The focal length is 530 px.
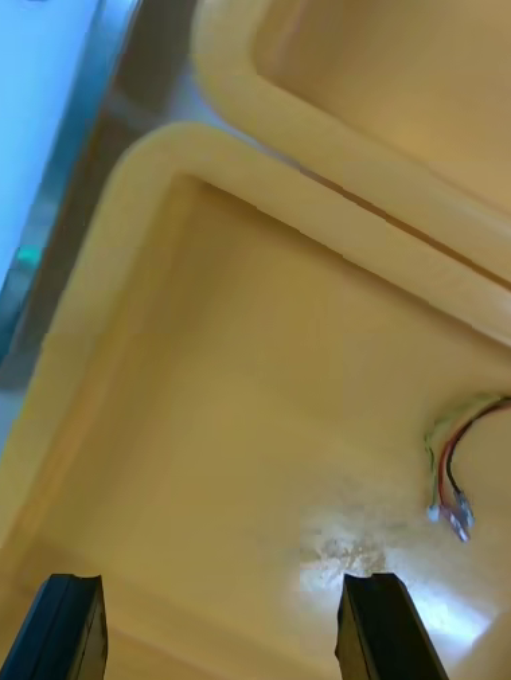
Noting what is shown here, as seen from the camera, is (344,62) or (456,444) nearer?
(344,62)

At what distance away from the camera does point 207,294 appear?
23.8cm

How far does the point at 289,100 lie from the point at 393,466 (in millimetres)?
183

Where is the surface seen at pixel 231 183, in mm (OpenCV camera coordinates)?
(-7, -46, 156)

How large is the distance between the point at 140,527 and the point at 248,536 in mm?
59

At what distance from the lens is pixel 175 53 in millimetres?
205

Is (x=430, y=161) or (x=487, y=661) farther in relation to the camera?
(x=487, y=661)

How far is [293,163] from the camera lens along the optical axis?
156 mm

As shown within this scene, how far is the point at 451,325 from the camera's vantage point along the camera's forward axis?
0.237 m

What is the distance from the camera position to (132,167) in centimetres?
15.5

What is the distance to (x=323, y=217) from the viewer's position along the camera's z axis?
0.159m

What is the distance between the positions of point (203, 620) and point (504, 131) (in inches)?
11.58

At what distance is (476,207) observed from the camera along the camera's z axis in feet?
0.516

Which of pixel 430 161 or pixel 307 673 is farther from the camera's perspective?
pixel 307 673

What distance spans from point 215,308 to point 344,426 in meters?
0.084

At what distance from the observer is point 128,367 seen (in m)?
0.253

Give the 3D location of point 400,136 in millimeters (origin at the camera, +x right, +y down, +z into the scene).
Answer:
(57, -80, 210)

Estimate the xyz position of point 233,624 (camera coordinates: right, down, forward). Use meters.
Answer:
(-0.013, 0.166, 0.309)

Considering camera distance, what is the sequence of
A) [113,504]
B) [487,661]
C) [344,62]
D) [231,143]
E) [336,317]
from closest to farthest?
[231,143]
[344,62]
[336,317]
[113,504]
[487,661]

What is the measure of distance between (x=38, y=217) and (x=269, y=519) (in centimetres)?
18.7

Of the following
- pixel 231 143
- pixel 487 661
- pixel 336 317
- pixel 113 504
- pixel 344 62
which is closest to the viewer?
pixel 231 143

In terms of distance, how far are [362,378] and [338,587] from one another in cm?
12.8

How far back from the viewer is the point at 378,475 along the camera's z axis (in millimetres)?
266
